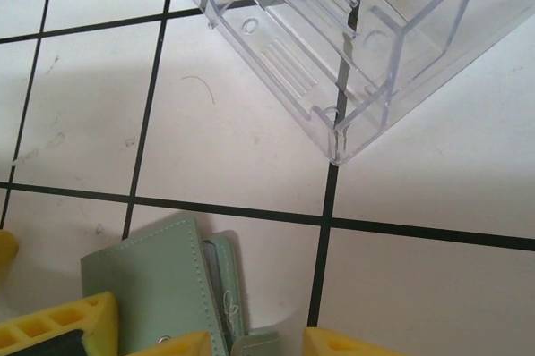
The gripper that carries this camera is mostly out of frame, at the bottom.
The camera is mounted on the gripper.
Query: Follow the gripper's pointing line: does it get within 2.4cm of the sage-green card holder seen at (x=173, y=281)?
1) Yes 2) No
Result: 2
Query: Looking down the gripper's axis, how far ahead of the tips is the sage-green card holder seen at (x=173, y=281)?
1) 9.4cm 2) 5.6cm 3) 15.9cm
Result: 2
